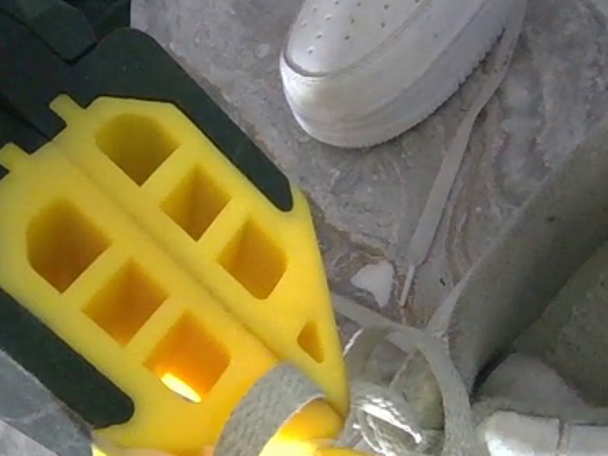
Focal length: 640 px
From the camera, how far is the surface at (380, 80) in centimetres?

28.7 centimetres

How far is the surface at (592, 31) from where the picture was taken in centimetres?

29.5 centimetres

Of the two, the surface at (486, 182) and the surface at (567, 183), which is closest to the camera?

the surface at (567, 183)

Could you check if the surface at (180, 128) is closer to the camera than 5 centimetres? Answer yes or no.

no

I'd like the distance from the camera to the surface at (144, 260). [centimetres]

8.9 centimetres

I want to know how far the surface at (365, 113) is from the camera. [centimetres]

29.5 centimetres

How far does the surface at (567, 183) sit from the surface at (380, 80) in centimetres?

13.1 centimetres

